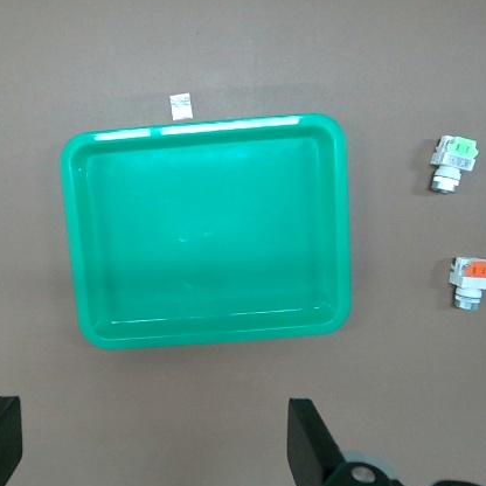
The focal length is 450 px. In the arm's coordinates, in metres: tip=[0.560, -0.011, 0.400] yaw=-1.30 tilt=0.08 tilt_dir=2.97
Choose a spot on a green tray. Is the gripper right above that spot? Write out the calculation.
Green tray: pixel (208, 227)
Going straight down, the gripper lands at: (187, 235)
Offset right in the picture ≈ 0.026 m
Offset up in the picture ≈ 0.010 m
Picture right, in the arm's axes = (cos(yaw), sin(yaw)) = (cos(-1.30), sin(-1.30)) = (0.267, -0.964)
Picture up, in the arm's axes = (-sin(yaw), cos(yaw)) = (0.964, 0.267)
Move = offset right * picture right + offset up * picture up = 0.026 * (0.267, -0.964) + 0.010 * (0.964, 0.267) = (0.017, -0.022) m
New position = tip + move = (0.560, -0.011) + (0.017, -0.022) = (0.577, -0.033) m
Distance to move = sqrt(0.017^2 + (-0.022)^2) = 0.028 m
Lined up (within 0.02 m)? 0.028 >= 0.02, so no
